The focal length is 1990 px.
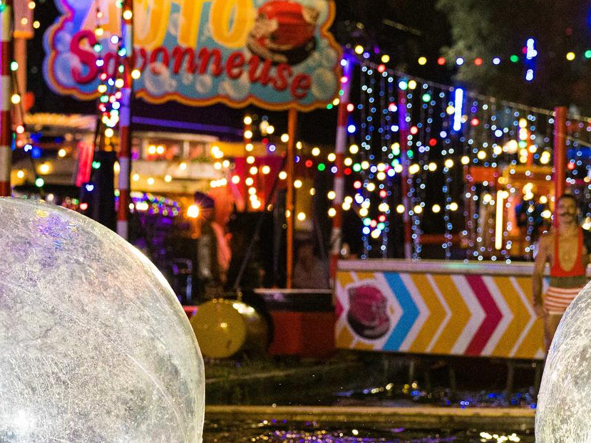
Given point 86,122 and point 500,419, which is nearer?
point 500,419

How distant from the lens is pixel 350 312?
2428cm

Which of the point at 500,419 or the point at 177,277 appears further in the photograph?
the point at 177,277

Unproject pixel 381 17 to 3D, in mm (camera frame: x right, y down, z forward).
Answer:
(1902, -4490, 43902)

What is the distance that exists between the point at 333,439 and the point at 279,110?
14.0 metres

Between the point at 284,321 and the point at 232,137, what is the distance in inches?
489

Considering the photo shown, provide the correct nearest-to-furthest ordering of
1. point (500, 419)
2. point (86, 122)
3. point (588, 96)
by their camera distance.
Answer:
point (500, 419)
point (86, 122)
point (588, 96)

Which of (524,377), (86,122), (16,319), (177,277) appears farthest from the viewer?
(86,122)

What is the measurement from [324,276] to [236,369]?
40.8 ft

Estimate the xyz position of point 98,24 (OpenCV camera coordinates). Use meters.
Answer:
(-2.84, -2.83, 28.84)

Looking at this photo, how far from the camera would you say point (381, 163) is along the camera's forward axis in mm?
31287

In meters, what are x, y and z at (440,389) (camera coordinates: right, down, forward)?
(1.64, 1.90, 22.28)

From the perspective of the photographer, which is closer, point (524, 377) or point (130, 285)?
point (130, 285)

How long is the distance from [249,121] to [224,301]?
43.9 ft

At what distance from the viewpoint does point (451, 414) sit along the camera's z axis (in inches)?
690

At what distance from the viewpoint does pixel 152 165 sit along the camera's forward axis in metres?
36.6

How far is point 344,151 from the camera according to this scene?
25.8 metres

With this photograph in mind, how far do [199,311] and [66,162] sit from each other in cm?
1267

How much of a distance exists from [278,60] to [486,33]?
25.1 metres

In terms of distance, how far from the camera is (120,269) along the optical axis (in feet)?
29.0

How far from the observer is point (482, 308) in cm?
2295

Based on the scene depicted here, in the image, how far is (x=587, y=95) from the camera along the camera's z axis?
48.9 metres

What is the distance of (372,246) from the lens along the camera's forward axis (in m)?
34.3
